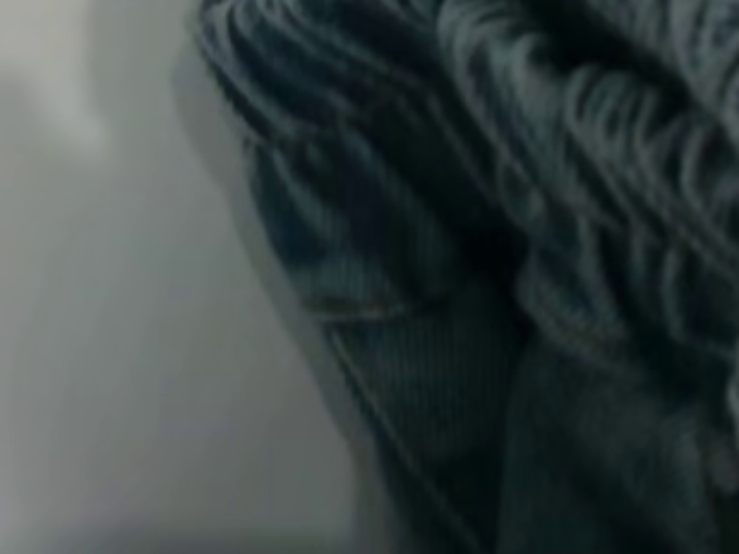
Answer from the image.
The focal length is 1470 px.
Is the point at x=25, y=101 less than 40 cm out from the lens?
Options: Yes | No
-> Yes
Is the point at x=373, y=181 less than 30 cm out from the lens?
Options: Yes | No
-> Yes
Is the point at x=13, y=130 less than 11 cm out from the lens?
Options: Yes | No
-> No
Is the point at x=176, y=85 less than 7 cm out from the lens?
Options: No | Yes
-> No
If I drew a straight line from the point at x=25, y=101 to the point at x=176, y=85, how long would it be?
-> 18 mm
